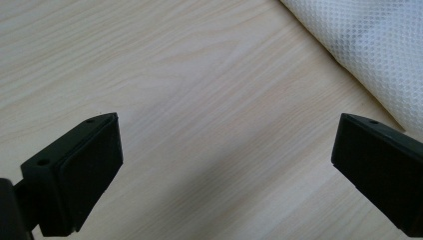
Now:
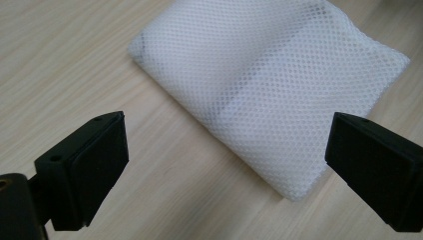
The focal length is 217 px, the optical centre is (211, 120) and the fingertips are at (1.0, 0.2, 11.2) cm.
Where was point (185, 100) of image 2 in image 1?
[313, 24]
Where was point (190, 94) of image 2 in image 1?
[321, 18]
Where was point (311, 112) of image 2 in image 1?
out of view
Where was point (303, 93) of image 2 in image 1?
out of view
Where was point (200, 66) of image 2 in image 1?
out of view
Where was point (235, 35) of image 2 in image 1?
out of view
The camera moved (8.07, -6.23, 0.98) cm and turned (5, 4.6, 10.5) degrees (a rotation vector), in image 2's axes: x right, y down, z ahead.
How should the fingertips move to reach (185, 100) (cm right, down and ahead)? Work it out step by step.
Same point in image 1: (313, 24)
Lens distortion: small
Without the rotation = (313, 24) rotated by (-5, -4.6, -10.5) degrees = (273, 34)
Disparity in x = 273 - 185 = 88 px
Pixels from centre = 273 - 211 = 62 px
Depth = (focal length × move right - pixels from centre × move ahead) / disparity = (217 × 8.07 - 62 × 0.98) / 88 = (1751.19 - 60.76) / 88 = 1690.43 / 88 = 19.2 cm
Right of the camera = (x - centre x) × depth / focal length = (185 - 211) × 19.2 / 217 = -2.3 cm
Down from the camera = (y - centre y) × depth / focal length = (100 - 120) × 19.2 / 217 = -1.8 cm
From the fingertips = (right, down, depth) - fingertips = (-2.3, -1.8, 19.2) - (1.0, 0.2, 11.2) = (-3.3, -2.0, 8.0) cm
Is that point where the fingertips would close? no
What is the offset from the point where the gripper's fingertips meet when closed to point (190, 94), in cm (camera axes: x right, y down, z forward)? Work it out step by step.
Same point in image 1: (321, 18)
Lens distortion: small
Without the rotation = (321, 18) rotated by (-5, -4.6, -10.5) degrees = (279, 28)
Disparity in x = 279 - 190 = 89 px
Pixels from centre = 279 - 211 = 68 px
Depth = (focal length × move right - pixels from centre × move ahead) / disparity = (217 × 8.07 - 68 × 0.98) / 89 = (1751.19 - 66.64) / 89 = 1684.55 / 89 = 18.9 cm
Right of the camera = (x - centre x) × depth / focal length = (190 - 211) × 18.9 / 217 = -1.8 cm
Down from the camera = (y - centre y) × depth / focal length = (94 - 120) × 18.9 / 217 = -2.3 cm
From the fingertips = (right, down, depth) - fingertips = (-1.8, -2.3, 18.9) - (1.0, 0.2, 11.2) = (-2.8, -2.5, 7.7) cm
Is that point where the fingertips would close? no
